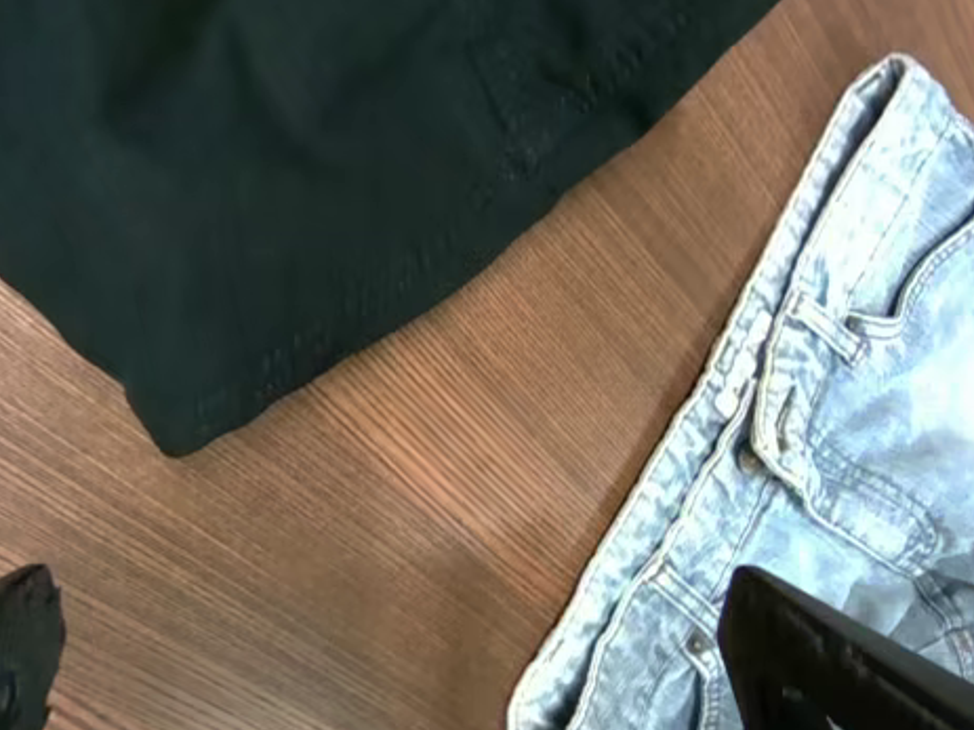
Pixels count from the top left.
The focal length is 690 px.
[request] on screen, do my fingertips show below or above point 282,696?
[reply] above
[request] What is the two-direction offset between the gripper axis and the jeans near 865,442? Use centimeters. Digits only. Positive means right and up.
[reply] [22.9, -11.0]
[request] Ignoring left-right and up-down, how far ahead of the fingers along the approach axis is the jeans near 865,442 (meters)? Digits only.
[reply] 0.210
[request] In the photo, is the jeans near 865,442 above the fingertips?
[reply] yes
